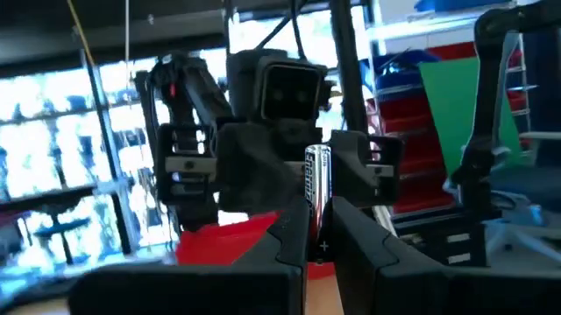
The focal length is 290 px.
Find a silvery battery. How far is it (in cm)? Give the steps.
Position in the image: (318, 152)
Edge pixels: (317, 144), (317, 255)
Apparent size = 255 − 144 = 111 px
Actual size ≈ 3.9 cm
Distance from the camera = focal length × actual size ÷ apparent size = 290 × 3.9 ÷ 111 = 10.2 cm
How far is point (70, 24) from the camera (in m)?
2.465
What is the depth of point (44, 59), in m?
2.680
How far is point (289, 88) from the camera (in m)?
0.216
